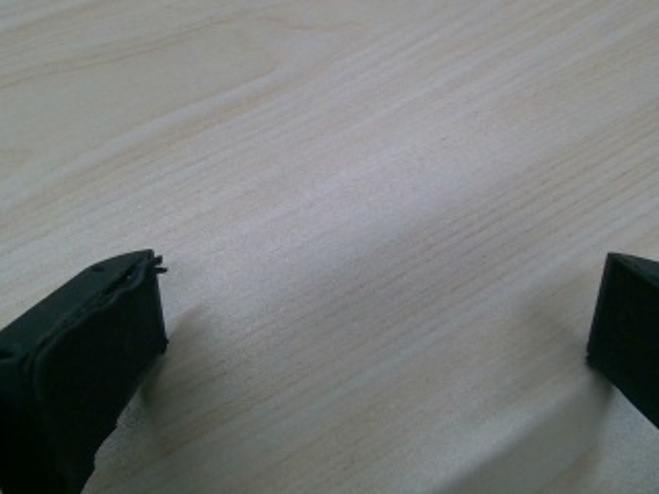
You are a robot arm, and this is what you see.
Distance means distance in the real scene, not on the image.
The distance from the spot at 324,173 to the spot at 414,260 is three centimetres.
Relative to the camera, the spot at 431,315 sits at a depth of ten centimetres.
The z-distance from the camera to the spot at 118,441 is nine centimetres.
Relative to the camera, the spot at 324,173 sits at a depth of twelve centimetres.
